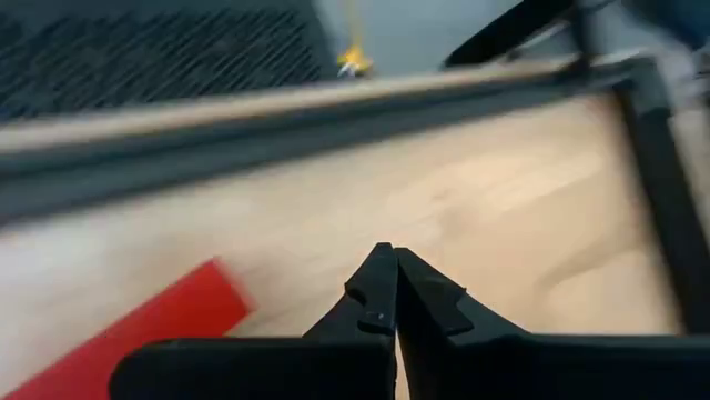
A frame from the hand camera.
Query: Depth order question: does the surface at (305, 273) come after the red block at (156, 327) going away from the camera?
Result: Yes
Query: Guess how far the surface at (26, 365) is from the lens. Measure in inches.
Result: Around 4.5 inches
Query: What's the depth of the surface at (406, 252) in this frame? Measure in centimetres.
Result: Around 10.1 centimetres
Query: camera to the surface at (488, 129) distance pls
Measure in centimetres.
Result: Around 24.0 centimetres
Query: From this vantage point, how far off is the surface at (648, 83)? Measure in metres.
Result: Around 0.327 metres
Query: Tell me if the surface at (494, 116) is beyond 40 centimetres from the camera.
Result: No
